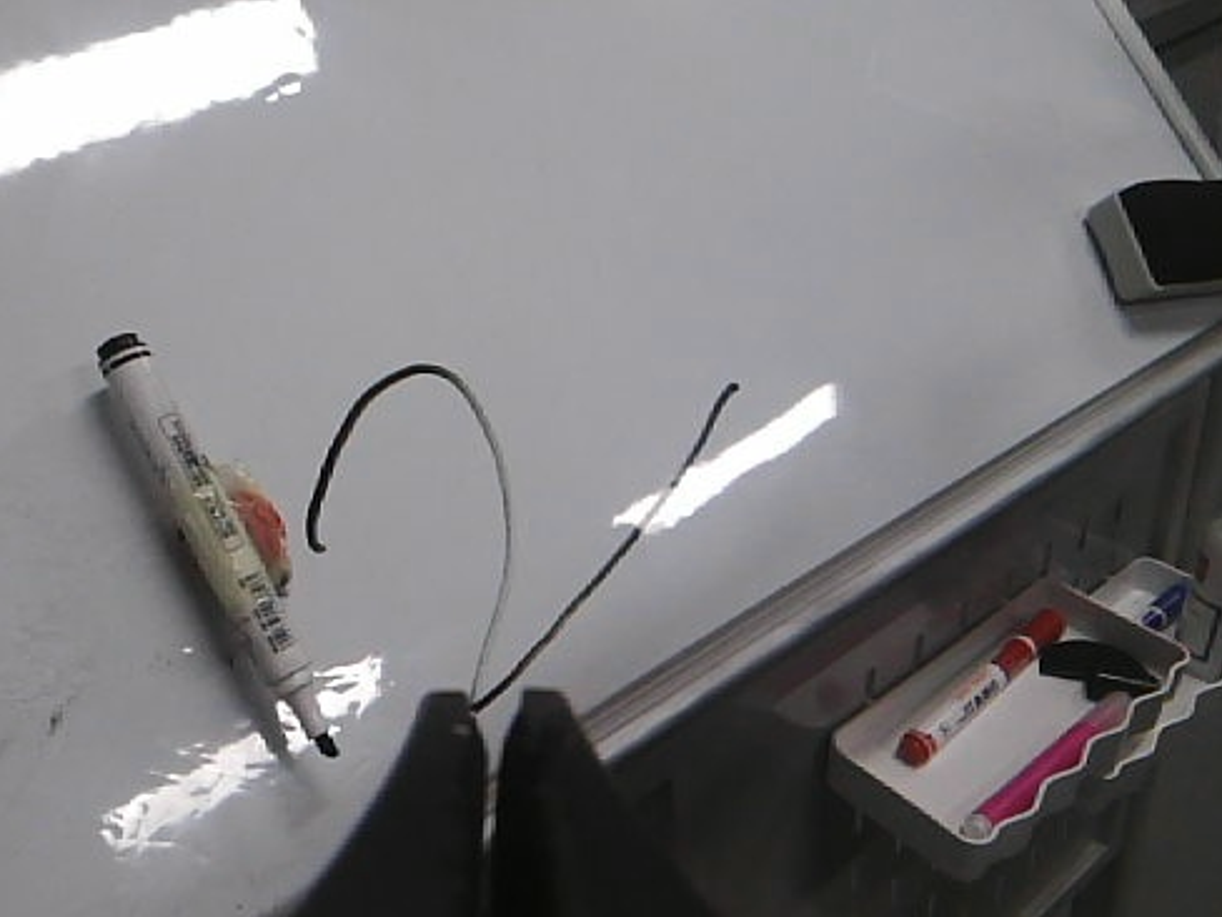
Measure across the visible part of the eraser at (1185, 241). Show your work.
Real size ≈ 6.0 cm
Endpoints: (1177, 179), (1193, 296)
Apparent size = √((1193 - 1177)² + (296 - 179)²) = 118 px
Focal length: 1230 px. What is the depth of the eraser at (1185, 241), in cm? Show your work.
Distance from the camera = focal length × real size / apparent size = 1230 × 6.0 / 118 = 62.5 cm
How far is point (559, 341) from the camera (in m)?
0.456
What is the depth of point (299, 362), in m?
0.408
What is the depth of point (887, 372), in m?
0.527
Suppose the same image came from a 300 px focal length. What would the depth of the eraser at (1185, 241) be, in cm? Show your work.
Distance from the camera = focal length × real size / apparent size = 300 × 6.0 / 118 = 15.3 cm
